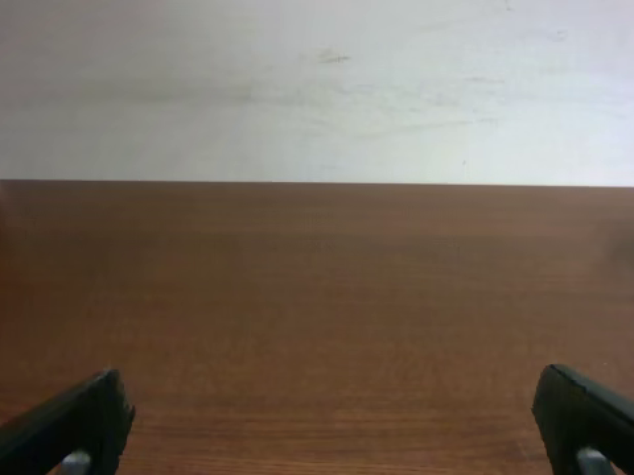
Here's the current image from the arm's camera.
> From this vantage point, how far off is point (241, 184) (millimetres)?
About 640 mm.
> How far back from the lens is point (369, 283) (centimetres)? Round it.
That's 41 cm.
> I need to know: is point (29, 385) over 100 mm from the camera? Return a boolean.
True
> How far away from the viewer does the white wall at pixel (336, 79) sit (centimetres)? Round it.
I'd say 56 cm.
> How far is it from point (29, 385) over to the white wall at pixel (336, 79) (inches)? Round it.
approx 18 in
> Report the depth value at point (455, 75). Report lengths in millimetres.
It's about 541 mm away.
